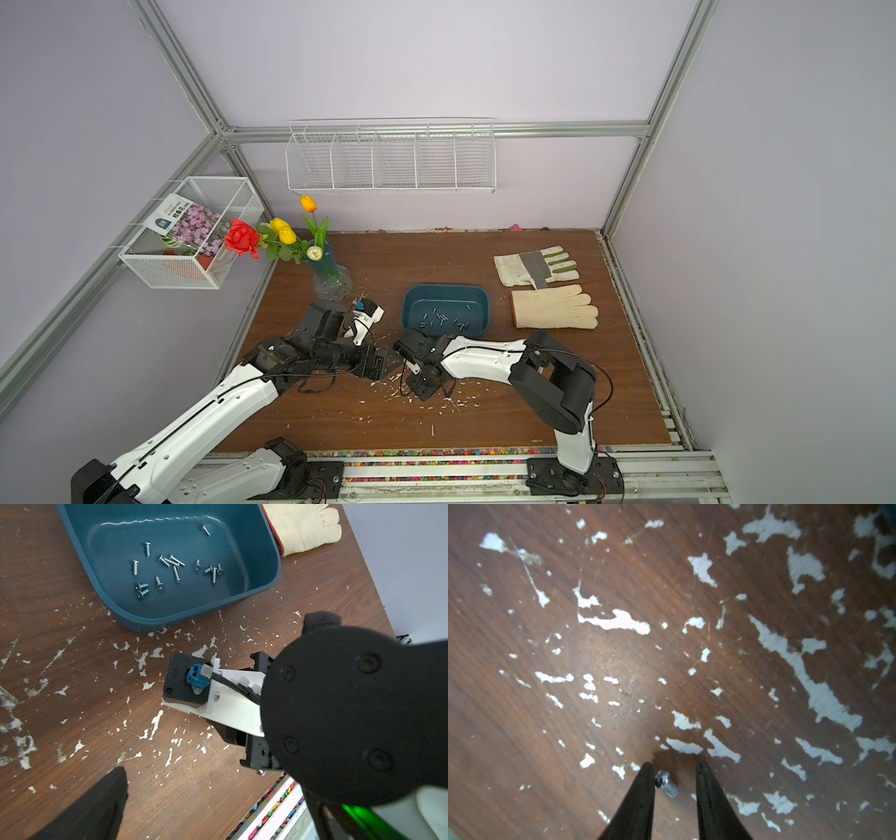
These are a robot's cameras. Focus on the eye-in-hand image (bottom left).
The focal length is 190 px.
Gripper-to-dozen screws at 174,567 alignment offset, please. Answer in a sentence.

Shift 5.6 cm left and 8.9 cm up.

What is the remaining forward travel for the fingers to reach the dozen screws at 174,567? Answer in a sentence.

That'd be 23.4 cm.

